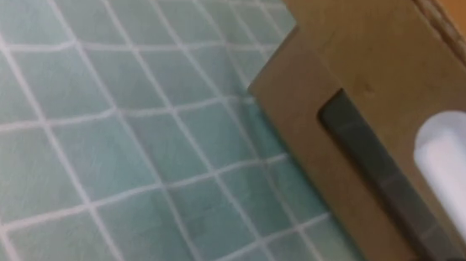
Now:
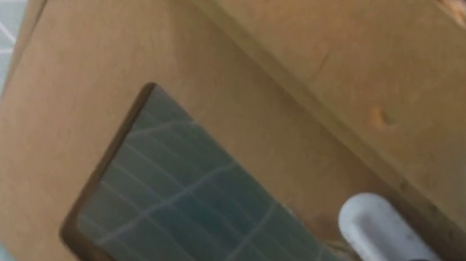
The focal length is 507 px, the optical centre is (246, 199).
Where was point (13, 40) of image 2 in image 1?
out of view
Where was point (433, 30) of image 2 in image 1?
out of view
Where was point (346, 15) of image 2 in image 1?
out of view
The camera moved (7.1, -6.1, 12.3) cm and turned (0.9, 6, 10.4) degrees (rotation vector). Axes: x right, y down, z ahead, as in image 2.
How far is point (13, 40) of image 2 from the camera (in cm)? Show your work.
Match in image 1: out of view, so can't triangulate
Estimated depth: about 31.1 cm
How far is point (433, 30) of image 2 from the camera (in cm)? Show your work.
Match in image 1: out of view, so can't triangulate
Estimated depth: about 10.6 cm
